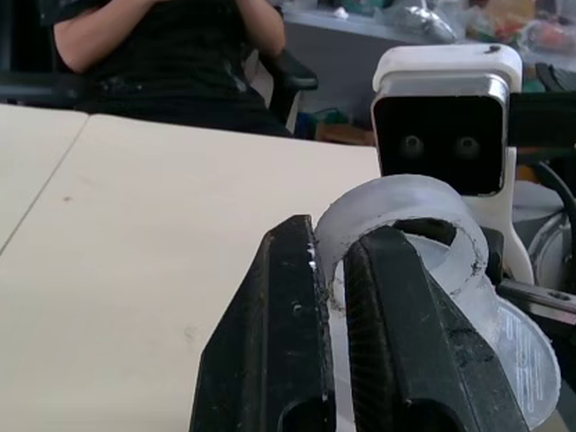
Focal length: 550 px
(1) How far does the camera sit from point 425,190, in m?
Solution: 0.099 m
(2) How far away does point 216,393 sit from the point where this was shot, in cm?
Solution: 6.4 cm
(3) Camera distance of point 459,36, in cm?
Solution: 138.3 cm
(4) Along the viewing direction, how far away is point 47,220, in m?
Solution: 0.440 m
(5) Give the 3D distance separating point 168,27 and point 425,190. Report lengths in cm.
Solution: 102.8 cm
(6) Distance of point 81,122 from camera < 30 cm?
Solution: No
